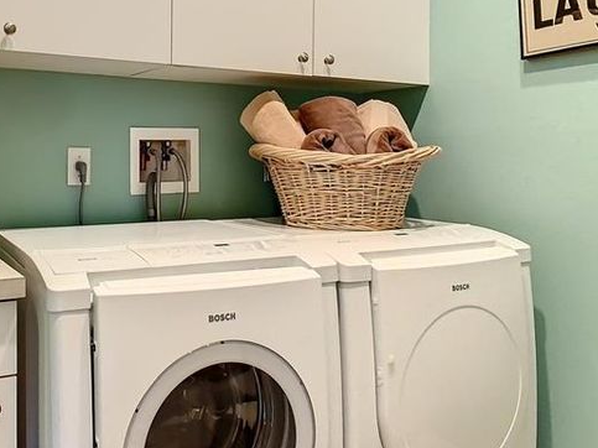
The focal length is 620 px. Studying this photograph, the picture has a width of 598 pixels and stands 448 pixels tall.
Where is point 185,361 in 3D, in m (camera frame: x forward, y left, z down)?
(1.20, 0.22, 0.27)

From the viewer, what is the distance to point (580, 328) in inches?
75.6

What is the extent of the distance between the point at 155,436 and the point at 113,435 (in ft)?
0.55

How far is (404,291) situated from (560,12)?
3.11 ft

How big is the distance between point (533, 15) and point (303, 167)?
2.62ft

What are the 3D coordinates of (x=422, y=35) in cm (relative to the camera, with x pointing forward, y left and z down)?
(222, -41, -66)

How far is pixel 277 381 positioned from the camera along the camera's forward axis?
133cm

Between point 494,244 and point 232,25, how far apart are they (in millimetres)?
939

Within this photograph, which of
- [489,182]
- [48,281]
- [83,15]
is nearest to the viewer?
[48,281]

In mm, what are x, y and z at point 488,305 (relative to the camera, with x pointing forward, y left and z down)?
(1678, -456, 196)

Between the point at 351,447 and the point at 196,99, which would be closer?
the point at 351,447

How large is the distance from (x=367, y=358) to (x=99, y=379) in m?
0.63

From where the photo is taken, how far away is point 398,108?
2419mm

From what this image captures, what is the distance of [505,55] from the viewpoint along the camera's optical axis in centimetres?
202

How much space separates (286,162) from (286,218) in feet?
0.64

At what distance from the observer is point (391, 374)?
1497 millimetres

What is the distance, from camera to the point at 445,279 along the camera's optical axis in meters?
1.58

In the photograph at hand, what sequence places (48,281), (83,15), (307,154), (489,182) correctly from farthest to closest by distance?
(489,182), (307,154), (83,15), (48,281)

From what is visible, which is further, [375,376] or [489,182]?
[489,182]

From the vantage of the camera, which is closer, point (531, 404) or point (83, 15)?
point (83, 15)

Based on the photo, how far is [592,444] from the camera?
192 cm

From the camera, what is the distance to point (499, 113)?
6.76 ft

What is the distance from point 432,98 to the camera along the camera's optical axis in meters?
2.26
